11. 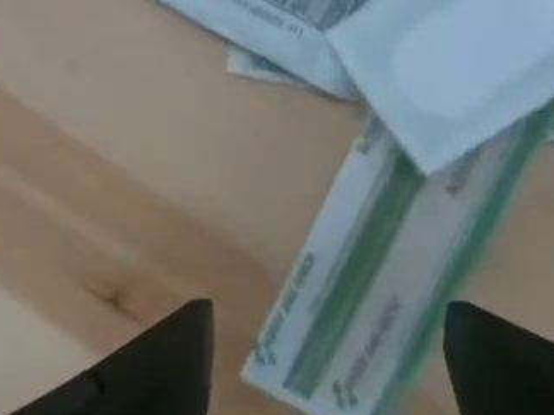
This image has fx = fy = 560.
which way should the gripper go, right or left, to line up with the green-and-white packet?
right
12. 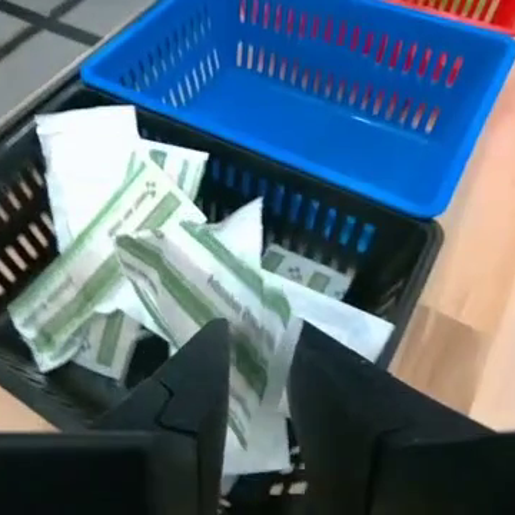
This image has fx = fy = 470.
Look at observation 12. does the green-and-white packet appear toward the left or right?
left
